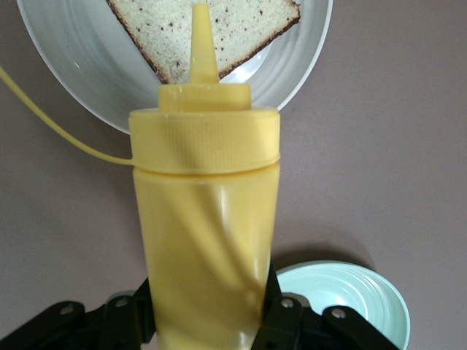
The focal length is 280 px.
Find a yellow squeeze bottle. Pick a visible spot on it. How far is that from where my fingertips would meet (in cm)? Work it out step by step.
Where the fingertips would meet: at (216, 279), depth ≈ 16.4 cm
Yellow squeeze bottle: at (206, 147), depth ≈ 8.4 cm
Ahead = object depth - fingertip depth = 8.4 - 16.4 = -8.0 cm
Right of the fingertips ≈ 0.2 cm
Down from the fingertips ≈ -6.8 cm
Distance = √(ahead² + right² + down²) = √((-8.0)² + 0.2² + (-6.8)²) = 10.5 cm
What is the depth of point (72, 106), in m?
0.214
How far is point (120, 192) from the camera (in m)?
0.237
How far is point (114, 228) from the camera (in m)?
0.246
